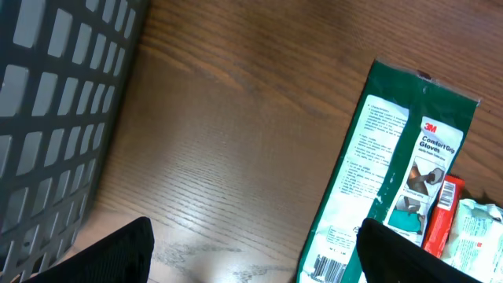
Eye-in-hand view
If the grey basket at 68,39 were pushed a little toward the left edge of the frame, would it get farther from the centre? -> yes
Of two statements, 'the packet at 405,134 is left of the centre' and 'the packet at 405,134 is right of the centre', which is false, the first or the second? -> the first
